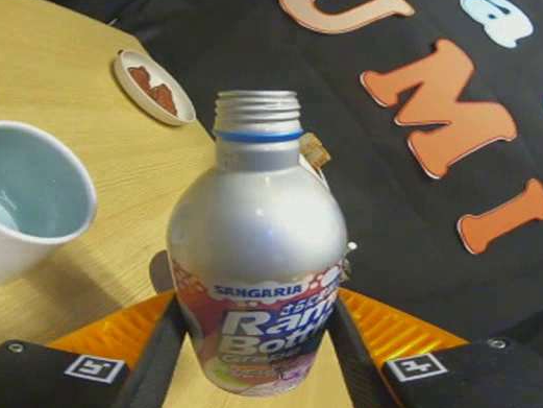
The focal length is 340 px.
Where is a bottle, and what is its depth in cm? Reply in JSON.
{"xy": [254, 238], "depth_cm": 9.9}
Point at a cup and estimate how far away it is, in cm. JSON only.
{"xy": [4, 207], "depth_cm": 18.0}
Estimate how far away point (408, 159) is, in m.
0.748
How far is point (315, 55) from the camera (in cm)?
81.7
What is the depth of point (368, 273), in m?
0.764
